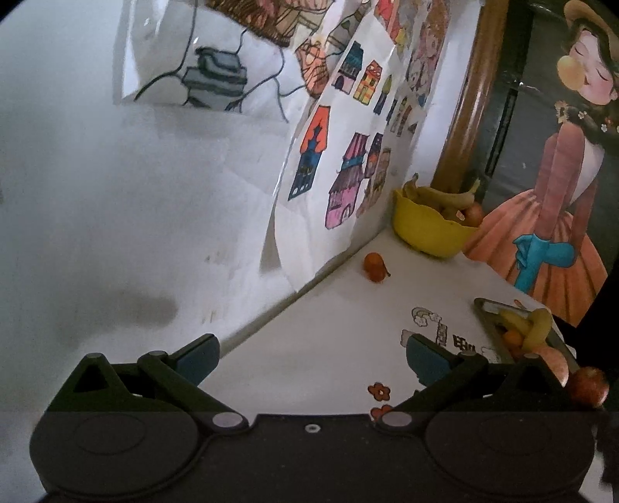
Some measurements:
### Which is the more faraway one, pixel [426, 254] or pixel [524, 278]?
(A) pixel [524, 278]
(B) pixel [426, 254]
A

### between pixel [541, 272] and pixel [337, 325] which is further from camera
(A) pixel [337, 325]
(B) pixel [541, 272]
B

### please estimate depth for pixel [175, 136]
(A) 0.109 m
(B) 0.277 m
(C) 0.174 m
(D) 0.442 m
A

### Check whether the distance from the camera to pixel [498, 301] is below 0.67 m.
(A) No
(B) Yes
B

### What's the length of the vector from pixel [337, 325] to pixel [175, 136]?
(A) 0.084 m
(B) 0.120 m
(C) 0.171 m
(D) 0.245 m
D

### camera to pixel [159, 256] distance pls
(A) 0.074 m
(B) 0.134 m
B

